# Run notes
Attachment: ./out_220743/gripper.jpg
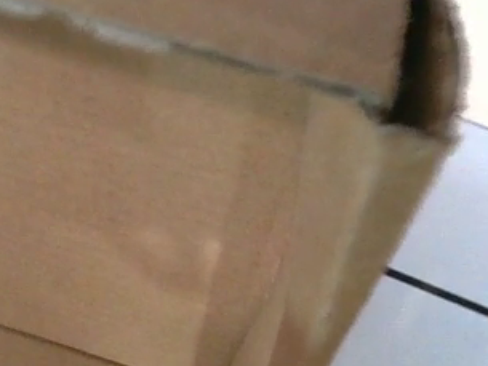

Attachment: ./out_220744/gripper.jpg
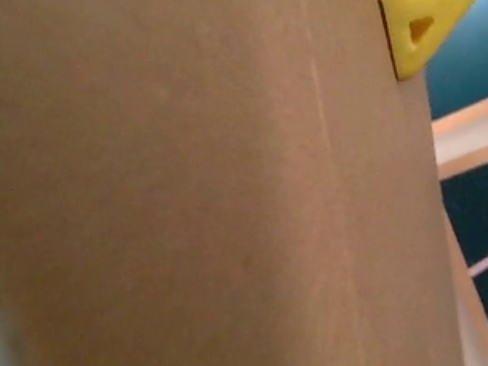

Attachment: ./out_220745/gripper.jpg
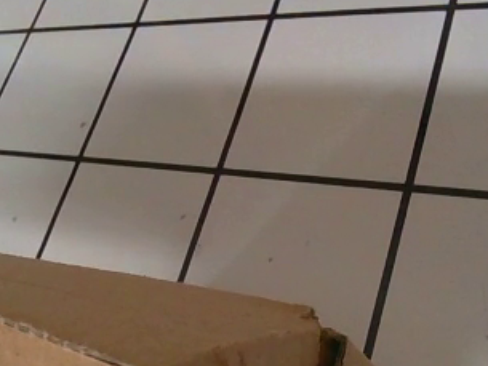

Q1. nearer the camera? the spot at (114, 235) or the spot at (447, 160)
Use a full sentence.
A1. Of the spot at (114, 235) and the spot at (447, 160), the camera is closer to the spot at (447, 160).

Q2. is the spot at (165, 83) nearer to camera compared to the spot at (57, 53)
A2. Yes.

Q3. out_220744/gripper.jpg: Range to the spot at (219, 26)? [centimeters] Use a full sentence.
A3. In camera coordinates, the spot at (219, 26) has a depth of 6 centimeters.

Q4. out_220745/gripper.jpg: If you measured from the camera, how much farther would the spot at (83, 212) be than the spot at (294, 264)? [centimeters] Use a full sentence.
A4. The front-to-back separation from the spot at (294, 264) back to the spot at (83, 212) is 7 centimeters.

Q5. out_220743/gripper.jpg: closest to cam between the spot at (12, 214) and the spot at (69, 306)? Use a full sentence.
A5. Between the spot at (12, 214) and the spot at (69, 306), the lens is nearest to the spot at (12, 214).

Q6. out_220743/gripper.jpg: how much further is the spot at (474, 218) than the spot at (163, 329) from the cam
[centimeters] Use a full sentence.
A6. How much farther the spot at (474, 218) is than the spot at (163, 329) from the camera: 9 centimeters.

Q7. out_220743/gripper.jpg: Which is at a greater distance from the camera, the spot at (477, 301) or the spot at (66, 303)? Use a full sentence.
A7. Between the spot at (477, 301) and the spot at (66, 303), the object deeper in the scene is the spot at (477, 301).

